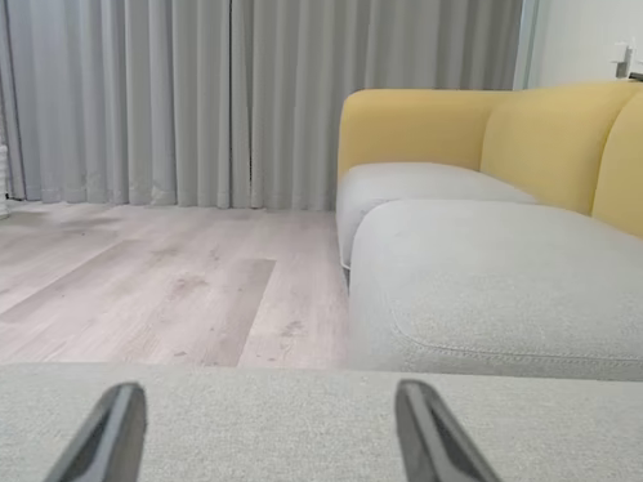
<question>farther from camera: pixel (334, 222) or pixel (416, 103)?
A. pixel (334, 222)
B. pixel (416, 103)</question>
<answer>A. pixel (334, 222)</answer>
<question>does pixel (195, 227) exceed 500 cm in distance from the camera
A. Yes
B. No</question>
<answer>B. No</answer>
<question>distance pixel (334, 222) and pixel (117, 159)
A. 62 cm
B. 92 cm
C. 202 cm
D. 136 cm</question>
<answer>D. 136 cm</answer>
